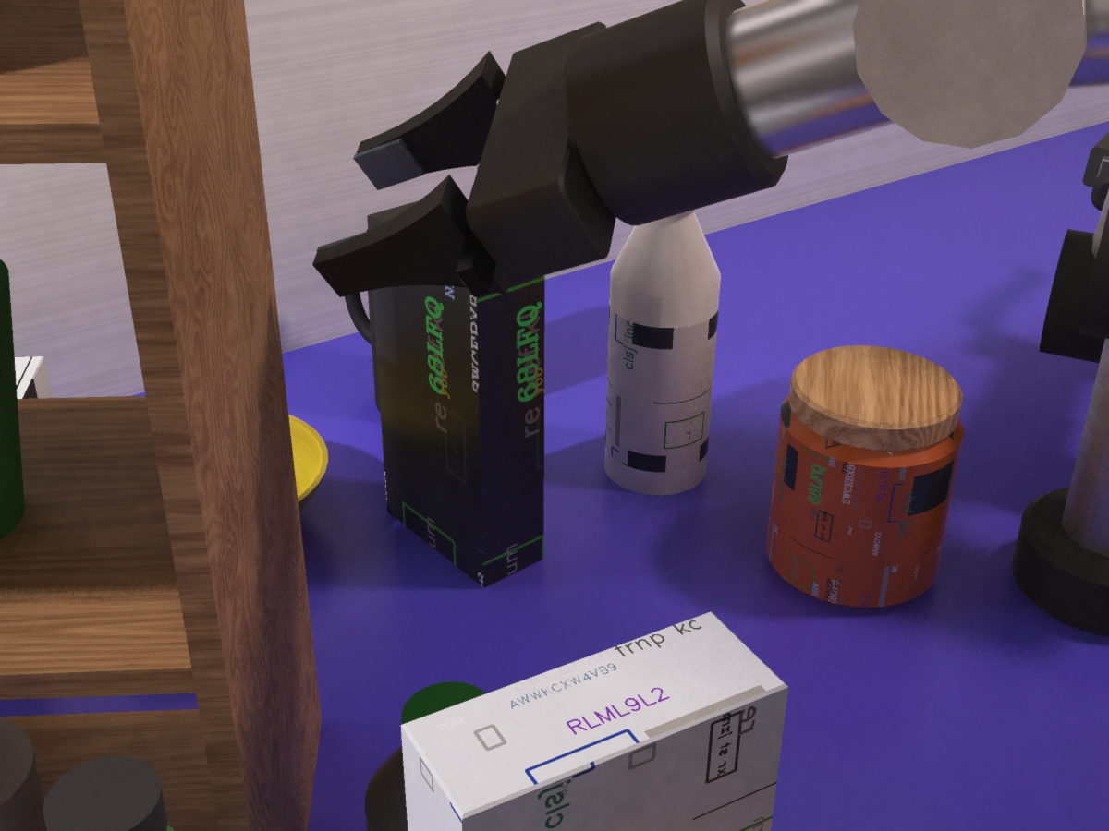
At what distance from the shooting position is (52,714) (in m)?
0.594

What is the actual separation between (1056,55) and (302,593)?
13.36 inches

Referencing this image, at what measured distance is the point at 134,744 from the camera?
565mm

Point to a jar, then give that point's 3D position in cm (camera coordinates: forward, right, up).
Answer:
(864, 475), at (61.5, 14.0, -2.7)

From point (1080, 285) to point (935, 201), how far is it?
461 mm

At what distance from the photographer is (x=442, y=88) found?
86.9 centimetres

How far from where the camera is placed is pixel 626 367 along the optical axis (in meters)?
0.712

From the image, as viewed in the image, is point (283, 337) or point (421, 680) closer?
point (421, 680)

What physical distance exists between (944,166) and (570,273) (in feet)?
1.319

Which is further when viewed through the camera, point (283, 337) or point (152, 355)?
point (283, 337)

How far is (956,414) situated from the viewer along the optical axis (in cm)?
62.0

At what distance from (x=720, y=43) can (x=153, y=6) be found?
16.4 cm

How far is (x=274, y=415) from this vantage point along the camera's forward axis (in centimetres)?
47.6

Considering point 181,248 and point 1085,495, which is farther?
point 1085,495

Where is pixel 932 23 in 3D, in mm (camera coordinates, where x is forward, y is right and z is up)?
(363, 101, 105)

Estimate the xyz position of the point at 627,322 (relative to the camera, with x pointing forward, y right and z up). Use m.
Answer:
(0.700, 0.037, 0.048)

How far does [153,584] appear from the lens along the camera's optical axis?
1.335 feet

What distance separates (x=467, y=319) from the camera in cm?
60.2
